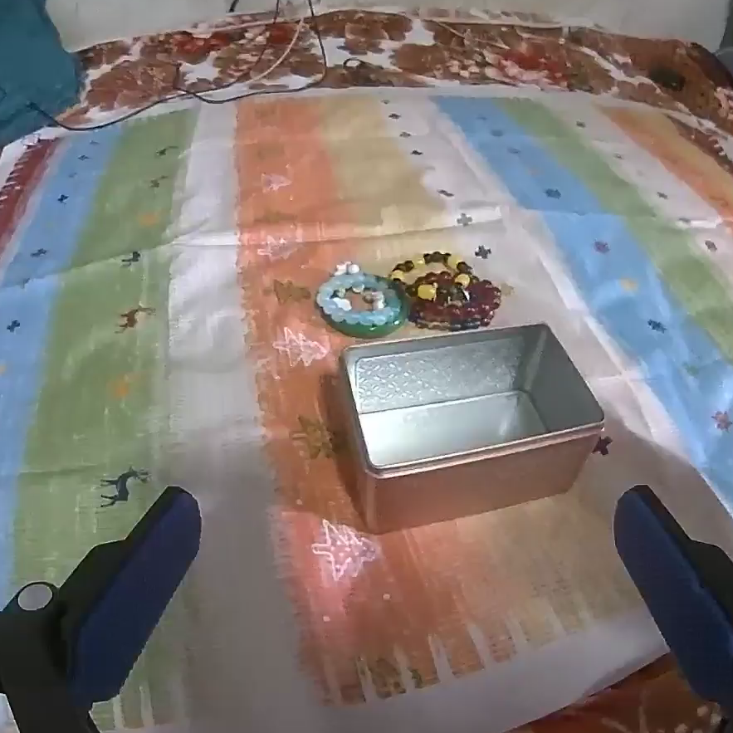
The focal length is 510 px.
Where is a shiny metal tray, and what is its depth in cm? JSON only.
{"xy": [465, 423], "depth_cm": 34.9}
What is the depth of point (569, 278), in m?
0.47
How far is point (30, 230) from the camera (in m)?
0.47
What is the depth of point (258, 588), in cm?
24.8
